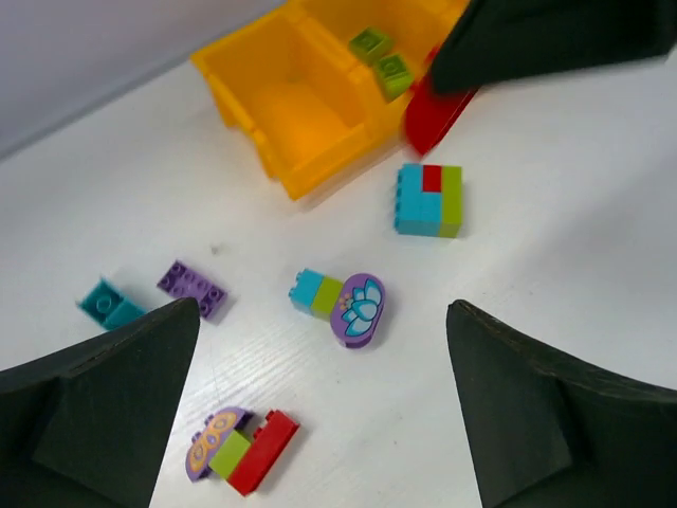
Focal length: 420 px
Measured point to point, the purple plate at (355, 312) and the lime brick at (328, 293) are 2.9 cm apart.
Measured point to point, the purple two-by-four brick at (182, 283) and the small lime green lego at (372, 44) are 34.8 cm apart.
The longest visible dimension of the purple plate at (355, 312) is 6.4 cm.
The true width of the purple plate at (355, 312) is 3.9 cm.
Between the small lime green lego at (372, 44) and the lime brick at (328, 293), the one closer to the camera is the lime brick.
